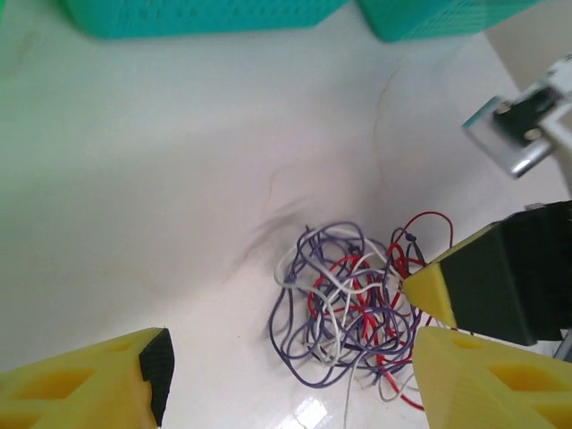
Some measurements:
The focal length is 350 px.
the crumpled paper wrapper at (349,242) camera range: Not in this picture
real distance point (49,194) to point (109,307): 6.7 cm
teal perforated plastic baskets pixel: (206,15)
